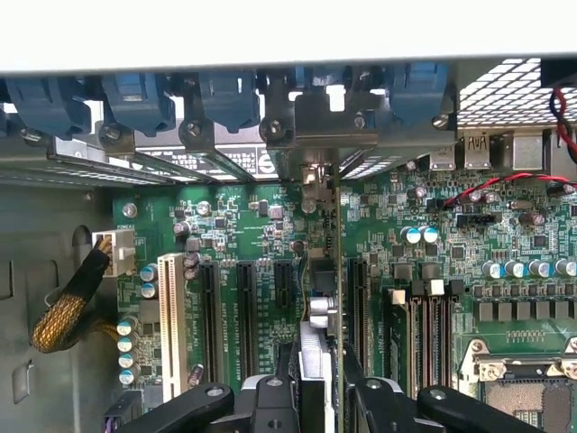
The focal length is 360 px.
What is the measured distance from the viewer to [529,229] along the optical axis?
19.7cm

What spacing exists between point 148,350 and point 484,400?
19.3 centimetres

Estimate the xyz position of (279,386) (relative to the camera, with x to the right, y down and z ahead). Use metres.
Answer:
(-0.002, 0.047, 0.099)

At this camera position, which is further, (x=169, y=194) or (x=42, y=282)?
(x=169, y=194)

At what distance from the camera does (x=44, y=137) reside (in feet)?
0.290

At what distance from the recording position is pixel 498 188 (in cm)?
19.6

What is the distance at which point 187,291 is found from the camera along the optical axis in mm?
200

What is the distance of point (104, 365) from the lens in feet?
0.642

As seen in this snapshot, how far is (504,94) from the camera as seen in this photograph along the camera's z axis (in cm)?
11.5

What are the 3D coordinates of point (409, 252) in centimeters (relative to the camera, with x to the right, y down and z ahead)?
(6.9, 1.8, 19.9)

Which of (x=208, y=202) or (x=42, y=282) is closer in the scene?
(x=42, y=282)

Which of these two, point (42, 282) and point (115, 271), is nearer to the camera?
point (42, 282)

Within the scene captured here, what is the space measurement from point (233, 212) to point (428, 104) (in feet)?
0.455

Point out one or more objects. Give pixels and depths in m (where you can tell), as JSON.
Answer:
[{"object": "green motherboard", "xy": [235, 221], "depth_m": 0.200}, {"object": "yellow braided cable", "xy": [68, 307]}, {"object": "gpu", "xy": [317, 307]}]

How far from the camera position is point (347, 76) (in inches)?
3.27

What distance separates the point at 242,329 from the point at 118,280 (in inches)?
3.01

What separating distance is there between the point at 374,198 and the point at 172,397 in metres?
0.155

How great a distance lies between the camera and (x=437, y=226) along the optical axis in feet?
0.650
